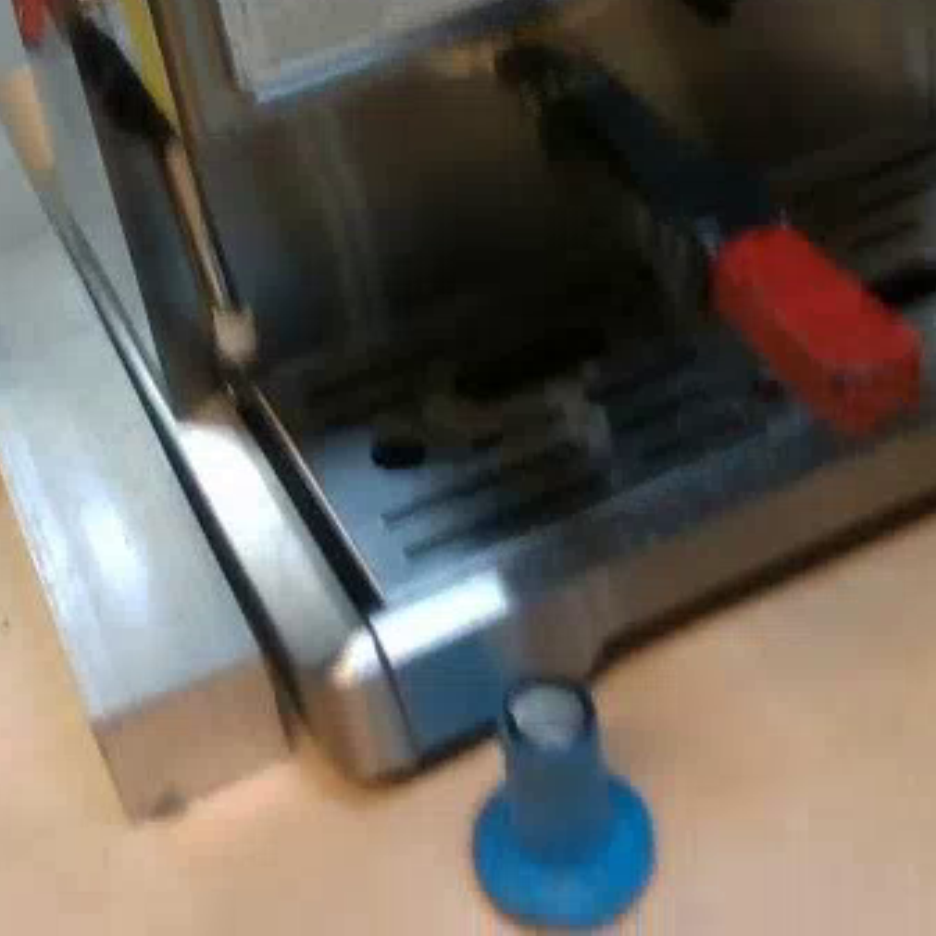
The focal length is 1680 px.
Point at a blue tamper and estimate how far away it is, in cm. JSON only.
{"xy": [559, 837], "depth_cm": 44.3}
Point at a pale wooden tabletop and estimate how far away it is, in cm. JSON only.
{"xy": [870, 715], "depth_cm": 49.5}
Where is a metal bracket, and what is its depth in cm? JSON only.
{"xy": [37, 437], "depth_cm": 56.1}
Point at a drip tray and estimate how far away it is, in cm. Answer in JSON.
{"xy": [787, 509], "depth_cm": 50.4}
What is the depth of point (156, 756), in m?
0.48
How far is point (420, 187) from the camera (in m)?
0.55
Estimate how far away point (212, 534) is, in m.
0.52
